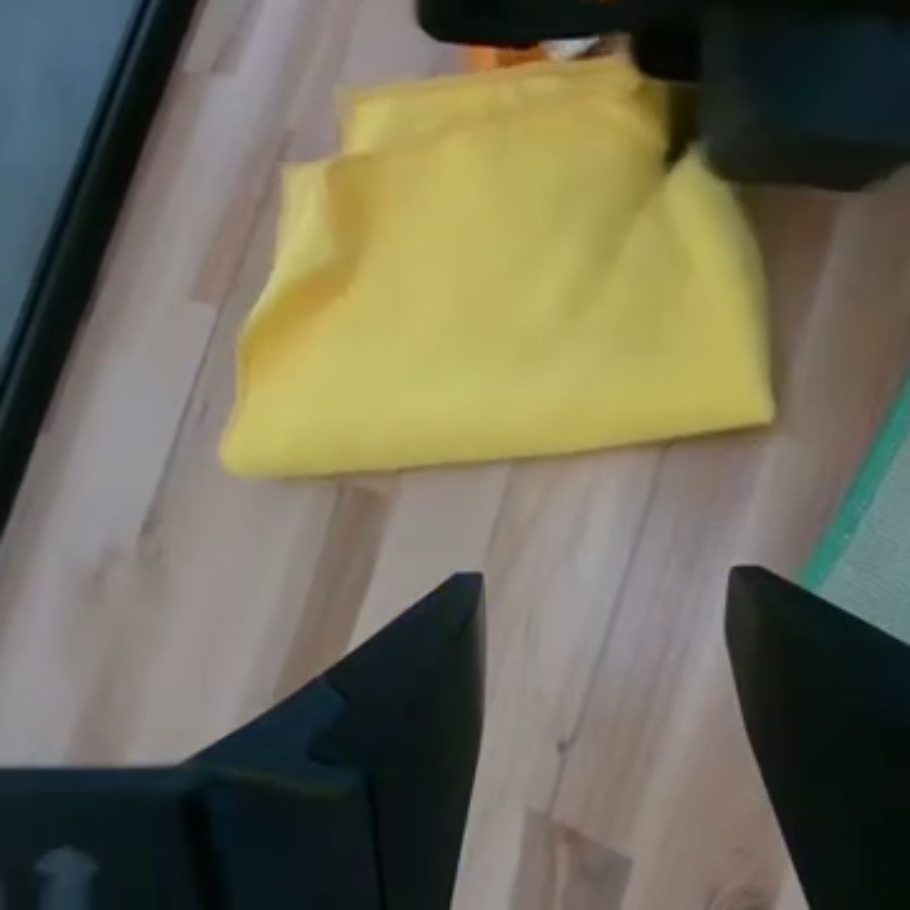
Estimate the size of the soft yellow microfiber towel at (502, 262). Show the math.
True span ≈ 19.0 cm
Opposite edges: (266, 284), (752, 239)
Span in pixels = √((752 - 266)² + (284 - 239)²) = 488 px
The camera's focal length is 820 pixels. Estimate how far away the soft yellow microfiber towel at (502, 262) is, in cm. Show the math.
Depth = focal length × true span / span in pixels = 820 × 19.0 / 488 = 31.9 cm
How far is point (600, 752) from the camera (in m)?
0.273
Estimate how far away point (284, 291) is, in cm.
33.0
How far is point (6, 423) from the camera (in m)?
0.412
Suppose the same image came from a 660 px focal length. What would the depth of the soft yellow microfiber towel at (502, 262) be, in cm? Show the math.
Depth = focal length × true span / span in pixels = 660 × 19.0 / 488 = 25.7 cm
